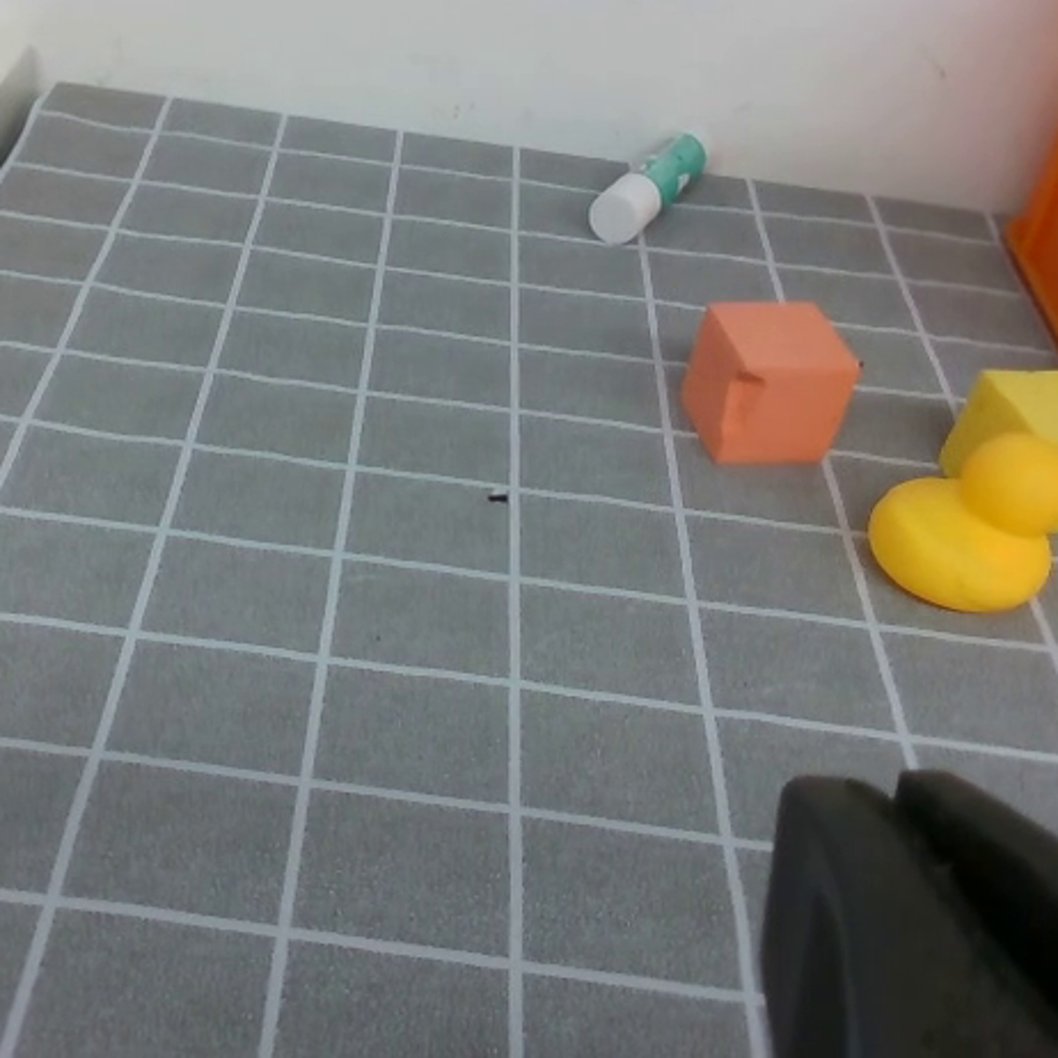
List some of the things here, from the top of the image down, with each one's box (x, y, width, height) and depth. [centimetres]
1. green and white tube: [589, 133, 121, 112], 52.8 cm
2. orange box: [682, 302, 179, 163], 40.4 cm

